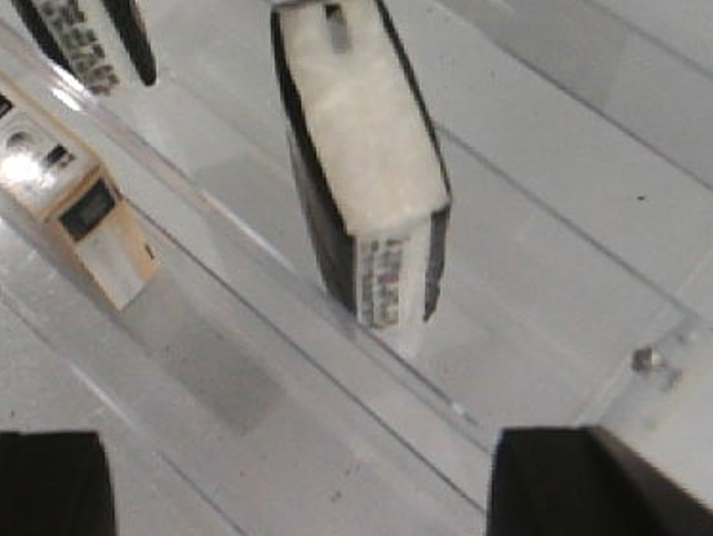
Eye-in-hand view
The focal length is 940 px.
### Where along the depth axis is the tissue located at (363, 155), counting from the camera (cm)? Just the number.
18.0

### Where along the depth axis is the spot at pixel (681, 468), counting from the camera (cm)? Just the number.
31.1

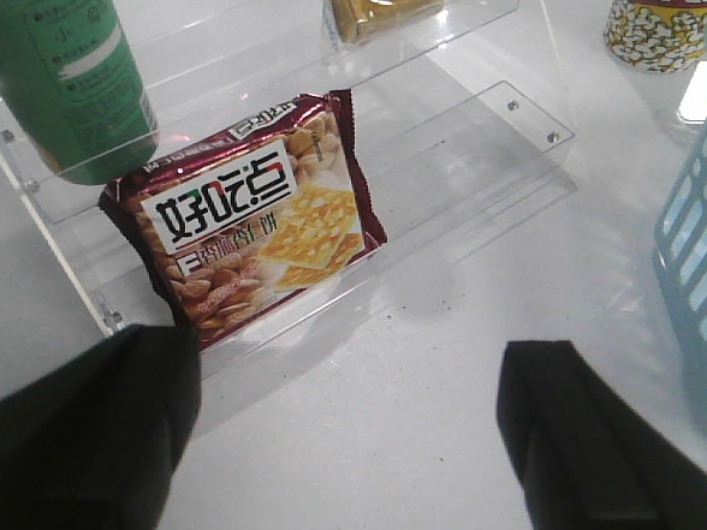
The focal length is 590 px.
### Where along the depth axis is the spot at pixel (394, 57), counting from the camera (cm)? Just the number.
38.3

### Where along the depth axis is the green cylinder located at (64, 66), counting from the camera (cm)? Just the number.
26.6

